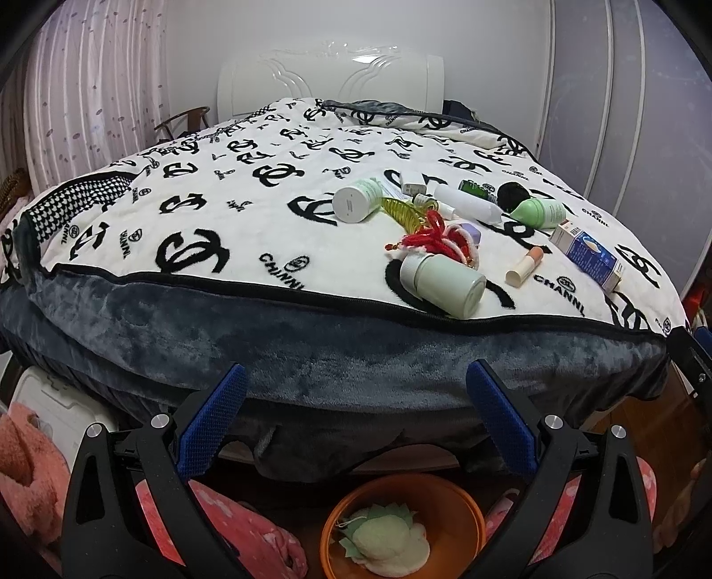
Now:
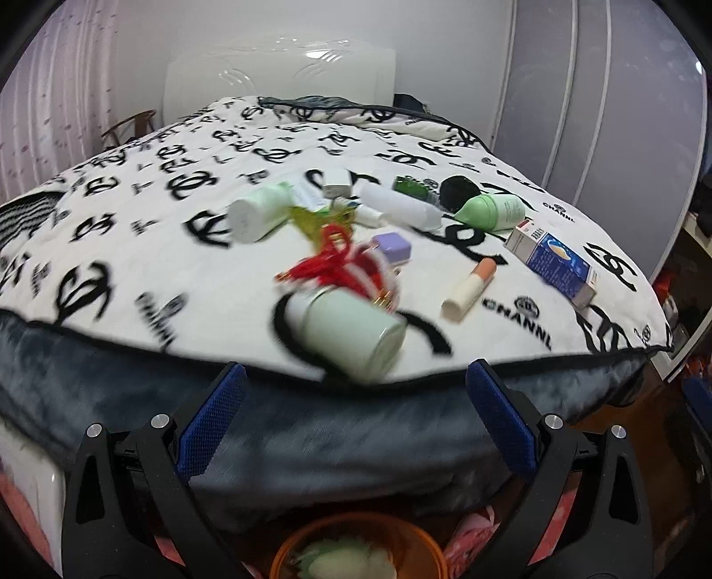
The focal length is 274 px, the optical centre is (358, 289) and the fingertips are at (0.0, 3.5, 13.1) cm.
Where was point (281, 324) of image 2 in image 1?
[394, 278]
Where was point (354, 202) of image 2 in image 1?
[432, 199]
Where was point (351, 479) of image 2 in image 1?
[442, 400]
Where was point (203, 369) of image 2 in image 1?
[338, 306]
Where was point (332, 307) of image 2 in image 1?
[437, 265]
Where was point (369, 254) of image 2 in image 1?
[460, 231]
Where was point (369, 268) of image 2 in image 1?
[460, 241]
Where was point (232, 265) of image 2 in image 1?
[344, 238]
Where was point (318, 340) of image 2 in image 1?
[426, 288]
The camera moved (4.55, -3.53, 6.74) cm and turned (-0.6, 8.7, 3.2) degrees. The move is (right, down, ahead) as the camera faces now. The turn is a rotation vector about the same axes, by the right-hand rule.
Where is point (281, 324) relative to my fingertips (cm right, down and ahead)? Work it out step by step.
In image 1: (394, 278)
Lens distortion: small
With the camera's turn undone = (394, 278) rotated by (0.6, -8.7, -3.2) degrees = (351, 274)
Shift in x = 351 - 281 = 70 px
Pixels from centre = 351 - 358 = -7 px
Depth = (focal length · move right - pixels from centre · move ahead) / shift = (274 · 4.55 - (-7) · 6.74) / 70 = (1246.7 - (-47.18)) / 70 = 1293.88 / 70 = 18.5 cm
Right of the camera ≈ -5.4 cm
Down from the camera ≈ 2.5 cm
Offset = (right, down, depth) - fingertips = (-5.4, 2.5, 18.5) - (0.0, 3.5, 13.1) = (-5.4, -1.0, 5.4) cm
Would the fingertips close on that exact spot? no
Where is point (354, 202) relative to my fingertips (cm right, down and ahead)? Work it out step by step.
In image 1: (432, 199)
Lens distortion: too large to triangulate
Depth by eye ≈ 30.5 cm
Right of the camera ≈ -0.4 cm
Down from the camera ≈ -9.9 cm
Offset = (right, down, depth) - fingertips = (-0.4, -9.9, 30.5) - (0.0, 3.5, 13.1) = (-0.4, -13.4, 17.4) cm
Would the fingertips close on that exact spot? no
